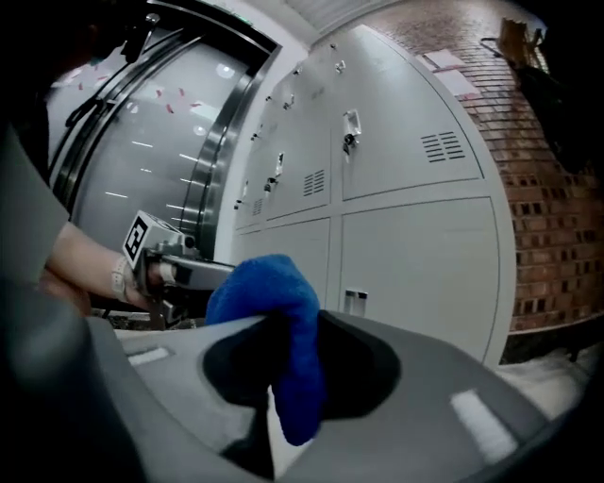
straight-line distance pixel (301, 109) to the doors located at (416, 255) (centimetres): 66
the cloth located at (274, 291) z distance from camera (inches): 3
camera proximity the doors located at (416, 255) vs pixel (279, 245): doors located at (416, 255)
